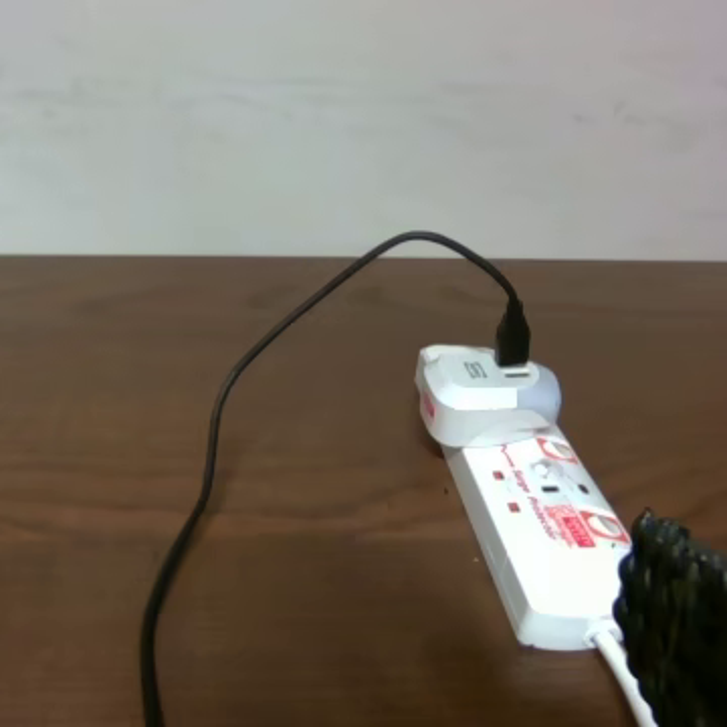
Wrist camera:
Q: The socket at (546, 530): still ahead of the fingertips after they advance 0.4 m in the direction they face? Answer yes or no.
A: No.
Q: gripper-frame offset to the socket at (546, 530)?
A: Right by 0.118 m, down by 0.123 m and forward by 0.168 m.
